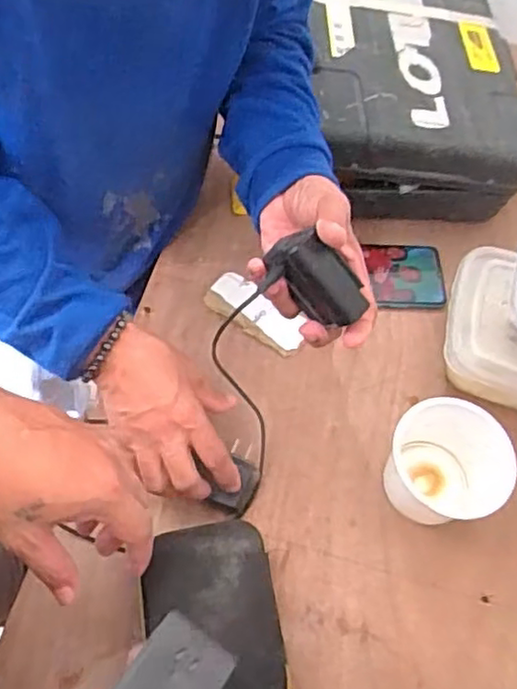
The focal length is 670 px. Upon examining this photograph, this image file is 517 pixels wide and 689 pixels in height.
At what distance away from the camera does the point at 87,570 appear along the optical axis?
1.779 feet

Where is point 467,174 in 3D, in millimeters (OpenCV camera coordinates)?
(207, -168, 658)

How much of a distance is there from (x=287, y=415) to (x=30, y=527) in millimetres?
286

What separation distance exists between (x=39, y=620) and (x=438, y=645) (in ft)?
1.042

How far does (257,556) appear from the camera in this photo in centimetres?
51.2

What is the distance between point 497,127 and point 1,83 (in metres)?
0.462

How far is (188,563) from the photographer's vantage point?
49.8 cm

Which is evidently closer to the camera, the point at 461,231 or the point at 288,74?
the point at 288,74

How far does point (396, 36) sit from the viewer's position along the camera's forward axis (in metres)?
0.689

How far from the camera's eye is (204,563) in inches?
19.71

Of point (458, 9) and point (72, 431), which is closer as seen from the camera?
point (72, 431)

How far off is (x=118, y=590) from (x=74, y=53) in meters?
0.408

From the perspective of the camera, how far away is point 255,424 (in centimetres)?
59.1

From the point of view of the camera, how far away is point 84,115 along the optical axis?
1.639ft

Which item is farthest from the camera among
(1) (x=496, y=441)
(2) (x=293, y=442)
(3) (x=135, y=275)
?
(3) (x=135, y=275)

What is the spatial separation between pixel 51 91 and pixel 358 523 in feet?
1.392

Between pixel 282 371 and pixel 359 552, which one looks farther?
pixel 282 371

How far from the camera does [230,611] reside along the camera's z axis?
49.1cm

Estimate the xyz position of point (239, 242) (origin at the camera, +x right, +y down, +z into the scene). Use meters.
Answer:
(-0.020, -0.108, 0.697)

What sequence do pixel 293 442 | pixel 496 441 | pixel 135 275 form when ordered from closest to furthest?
pixel 496 441, pixel 293 442, pixel 135 275

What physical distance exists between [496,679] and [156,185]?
1.658ft

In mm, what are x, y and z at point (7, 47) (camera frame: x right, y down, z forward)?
(-163, -193, 422)

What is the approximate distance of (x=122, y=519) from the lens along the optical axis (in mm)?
420
